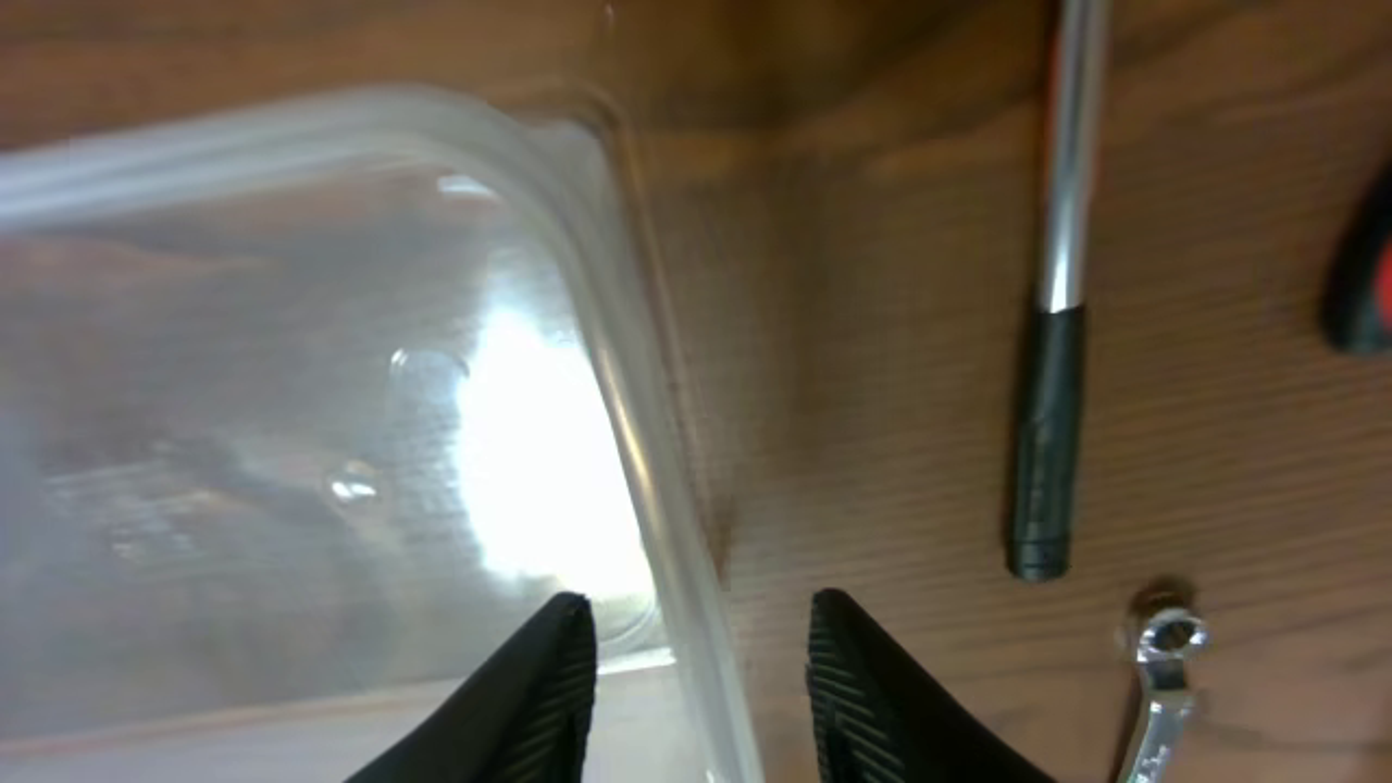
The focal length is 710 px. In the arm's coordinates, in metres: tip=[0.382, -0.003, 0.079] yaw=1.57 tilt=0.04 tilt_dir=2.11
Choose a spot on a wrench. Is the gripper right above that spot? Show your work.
Wrench: pixel (1171, 631)
Going straight down, the gripper lands at: (679, 380)
Gap right in the picture ≈ 0.147 m
Gap up in the picture ≈ -0.080 m
Picture right, in the arm's axes = (cos(yaw), sin(yaw)) = (cos(1.57), sin(1.57)) = (0.001, 1.000)
Picture up, in the arm's axes = (-sin(yaw), cos(yaw)) = (-1.000, 0.001)
Move = gap right * picture right + gap up * picture up = 0.147 * (0.001, 1.000) + (-0.080) * (-1.000, 0.001) = (0.080, 0.147) m
Goal = tip + move = (0.382, -0.003) + (0.080, 0.147) = (0.462, 0.144) m
Distance to move = sqrt(0.080^2 + 0.147^2) = 0.167 m
Lined up (within 0.02 m)? 0.167 >= 0.02, so no
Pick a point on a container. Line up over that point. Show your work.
Container: pixel (340, 453)
Going straight down, the gripper lands at: (679, 380)
Gap right in the picture ≈ -0.091 m
Gap up in the picture ≈ -0.021 m
Picture right, in the arm's axes = (cos(yaw), sin(yaw)) = (cos(1.57), sin(1.57)) = (0.001, 1.000)
Picture up, in the arm's axes = (-sin(yaw), cos(yaw)) = (-1.000, 0.001)
Move = gap right * picture right + gap up * picture up = -0.091 * (0.001, 1.000) + (-0.021) * (-1.000, 0.001) = (0.021, -0.091) m
Goal = tip + move = (0.382, -0.003) + (0.021, -0.091) = (0.403, -0.094) m
Distance to move = sqrt(0.021^2 + (-0.091)^2) = 0.093 m
Lined up before the move (within 0.02 m)? 0.093 >= 0.02, so no
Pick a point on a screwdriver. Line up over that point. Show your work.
Screwdriver: pixel (1055, 344)
Going straight down, the gripper lands at: (679, 380)
Gap right in the picture ≈ 0.089 m
Gap up in the picture ≈ 0.014 m
Picture right, in the arm's axes = (cos(yaw), sin(yaw)) = (cos(1.57), sin(1.57)) = (0.001, 1.000)
Picture up, in the arm's axes = (-sin(yaw), cos(yaw)) = (-1.000, 0.001)
Move = gap right * picture right + gap up * picture up = 0.089 * (0.001, 1.000) + 0.014 * (-1.000, 0.001) = (-0.014, 0.089) m
Goal = tip + move = (0.382, -0.003) + (-0.014, 0.089) = (0.368, 0.086) m
Distance to move = sqrt((-0.014)^2 + 0.089^2) = 0.090 m
Lined up before the move (within 0.02 m)? 0.090 >= 0.02, so no
